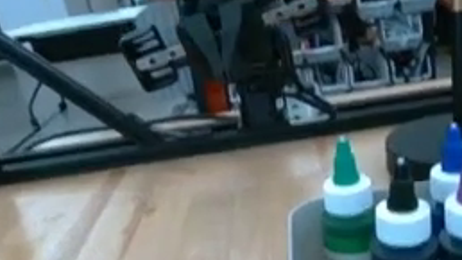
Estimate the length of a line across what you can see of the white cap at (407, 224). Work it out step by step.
Actual span ≈ 2.6 cm
Edge pixels: (376, 224), (430, 224)
Span in pixels = 430 - 376 = 54 px
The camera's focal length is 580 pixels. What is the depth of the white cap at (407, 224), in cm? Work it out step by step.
Distance from the camera = focal length · actual span / span in pixels = 580 · 2.6 / 54 = 27.9 cm
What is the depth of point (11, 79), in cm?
414.8
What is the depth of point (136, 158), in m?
0.709
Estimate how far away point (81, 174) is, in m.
0.714
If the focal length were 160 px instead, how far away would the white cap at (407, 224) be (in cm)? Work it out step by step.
Distance from the camera = focal length · actual span / span in pixels = 160 · 2.6 / 54 = 7.7 cm
